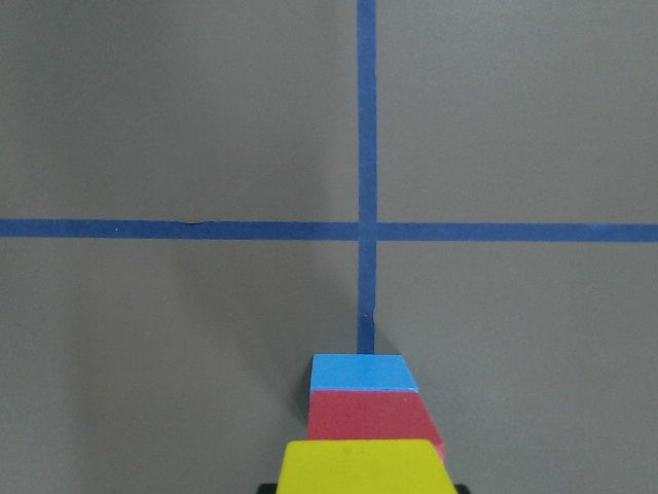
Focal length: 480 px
| measured depth of the point at 106,160 | 25.7cm |
| further back: the point at 174,32 or the point at 399,479 | the point at 174,32 |
| depth to the point at 80,275 | 26.3cm |
| the point at 149,56 depth | 25.1cm |
| depth at the point at 23,28 | 25.0cm |
